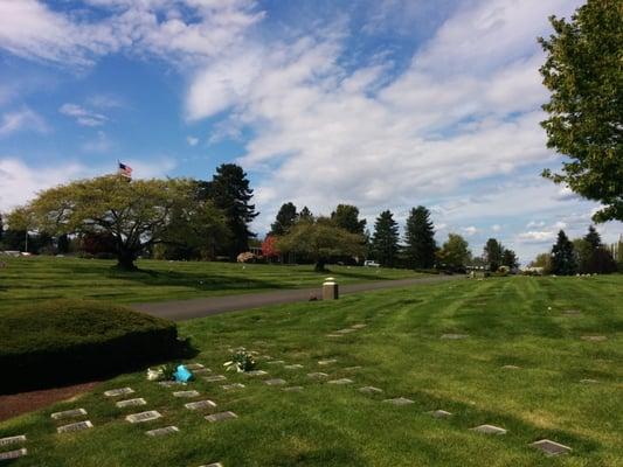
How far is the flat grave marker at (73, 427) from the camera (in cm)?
559.8
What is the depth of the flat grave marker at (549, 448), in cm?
466.8
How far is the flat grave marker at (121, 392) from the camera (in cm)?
708.2
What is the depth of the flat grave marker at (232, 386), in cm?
718.8
